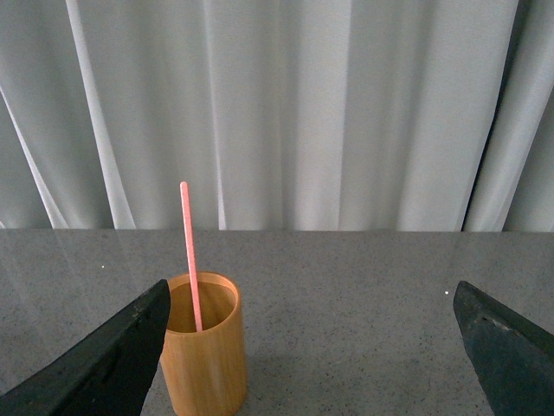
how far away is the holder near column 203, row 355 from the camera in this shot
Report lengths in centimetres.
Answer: 28.8
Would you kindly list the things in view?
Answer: Cup, thin stick, curtain, grey surface, gripper jaws
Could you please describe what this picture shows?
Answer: A pink stick leans in an orange-brown cup on a dark grey surface, with a pale grey curtain behind and two dark gripper jaws at the edges.
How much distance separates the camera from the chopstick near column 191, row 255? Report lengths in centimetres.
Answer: 33.5
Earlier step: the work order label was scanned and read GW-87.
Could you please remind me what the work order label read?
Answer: The work order label read GW-87.
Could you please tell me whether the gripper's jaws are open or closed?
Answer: Open
